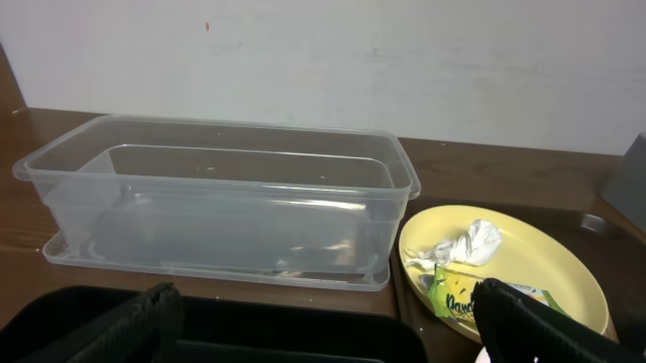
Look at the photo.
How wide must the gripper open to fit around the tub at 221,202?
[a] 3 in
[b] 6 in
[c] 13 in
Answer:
b
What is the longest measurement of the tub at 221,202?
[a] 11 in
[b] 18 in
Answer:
a
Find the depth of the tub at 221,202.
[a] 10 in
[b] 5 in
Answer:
a
